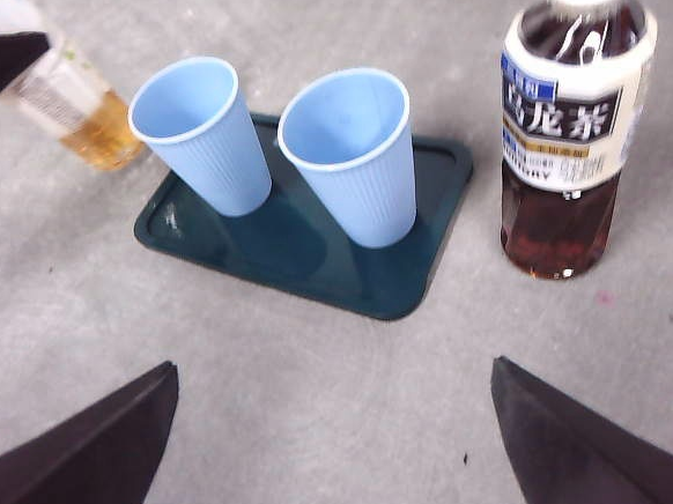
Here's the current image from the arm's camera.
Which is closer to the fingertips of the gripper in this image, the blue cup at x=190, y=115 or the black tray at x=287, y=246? the black tray
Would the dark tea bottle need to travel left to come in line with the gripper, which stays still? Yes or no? yes
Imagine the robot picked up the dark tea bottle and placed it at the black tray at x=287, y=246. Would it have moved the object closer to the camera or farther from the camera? farther
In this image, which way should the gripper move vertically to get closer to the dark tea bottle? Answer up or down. up
